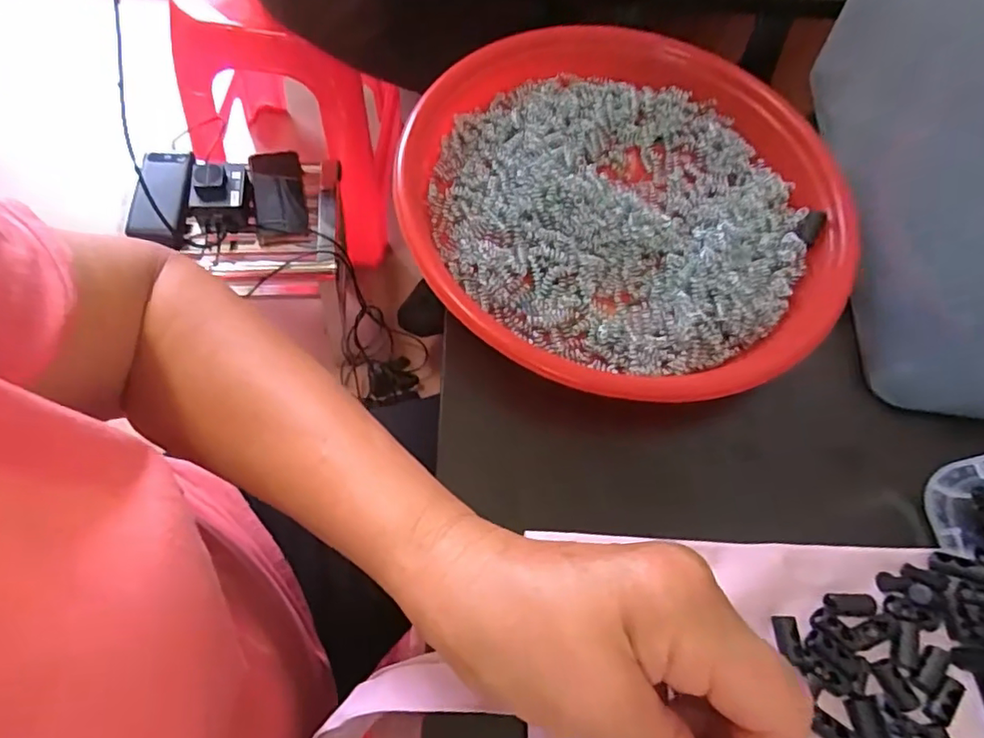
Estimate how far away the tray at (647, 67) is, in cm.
32.2
